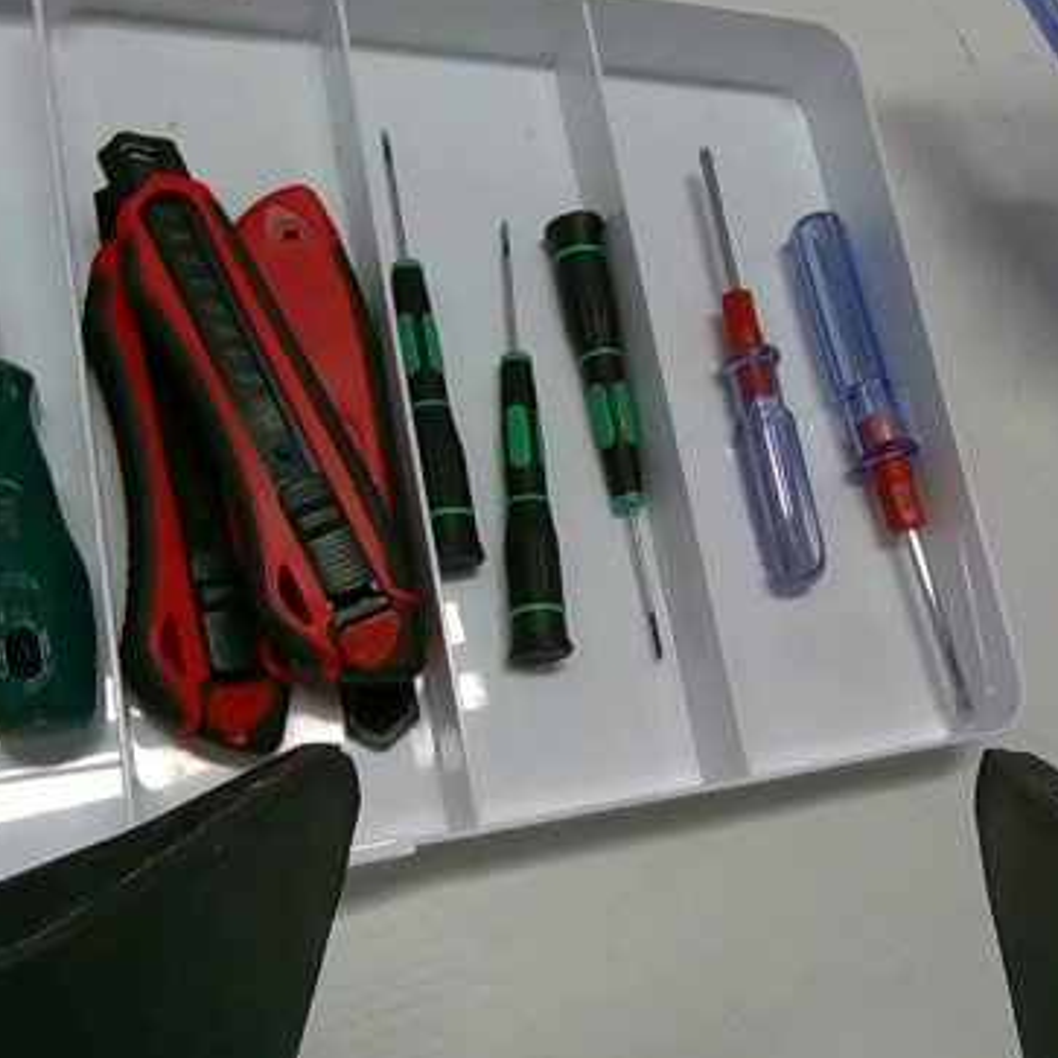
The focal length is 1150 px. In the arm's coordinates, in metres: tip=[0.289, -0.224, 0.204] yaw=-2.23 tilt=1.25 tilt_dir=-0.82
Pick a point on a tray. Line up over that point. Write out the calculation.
Tray: at (531, 103)
Where the gripper would land: (390, 908)
Error right in the image ≈ 0.021 m
Error up in the image ≈ 0.270 m
Image right, in the arm's axes = (cos(yaw), sin(yaw)) = (cos(-2.23), sin(-2.23)) = (-0.612, -0.790)
Image up, in the arm's axes = (-sin(yaw), cos(yaw)) = (0.790, -0.612)
Move = error right × image right + error up × image up = 0.021 × (-0.612, -0.790) + 0.270 × (0.790, -0.612) = (0.200, -0.182) m
New position = tip + move = (0.289, -0.224) + (0.200, -0.182) = (0.489, -0.406) m
Distance to move = √(0.200² + (-0.182)²) = 0.270 m
Lined up already (within 0.02 m)? 0.270 ≥ 0.02, so no
